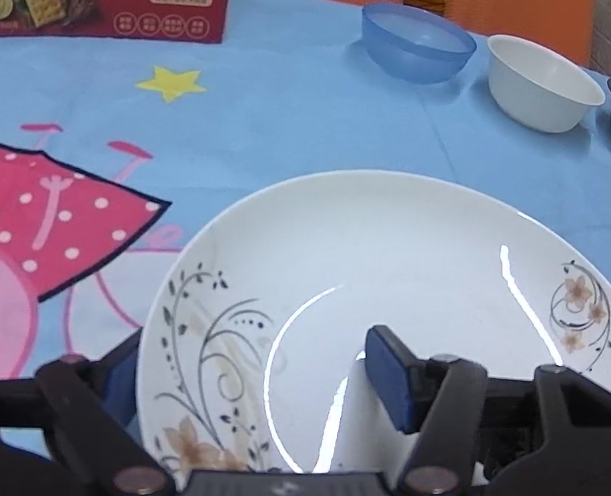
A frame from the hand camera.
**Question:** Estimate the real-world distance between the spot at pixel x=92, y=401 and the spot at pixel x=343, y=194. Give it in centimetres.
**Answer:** around 12.8 cm

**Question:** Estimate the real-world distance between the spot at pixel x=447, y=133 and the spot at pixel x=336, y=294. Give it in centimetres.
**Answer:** around 20.3 cm

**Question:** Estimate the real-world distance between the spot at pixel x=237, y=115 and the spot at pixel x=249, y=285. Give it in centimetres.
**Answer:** around 16.6 cm

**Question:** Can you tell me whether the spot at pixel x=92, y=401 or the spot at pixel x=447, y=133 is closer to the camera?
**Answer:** the spot at pixel x=92, y=401

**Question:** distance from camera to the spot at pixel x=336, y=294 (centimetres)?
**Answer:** around 18.3 cm

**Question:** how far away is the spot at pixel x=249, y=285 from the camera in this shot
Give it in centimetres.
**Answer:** around 16.7 cm

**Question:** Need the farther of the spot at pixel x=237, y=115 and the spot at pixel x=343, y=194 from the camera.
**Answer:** the spot at pixel x=237, y=115

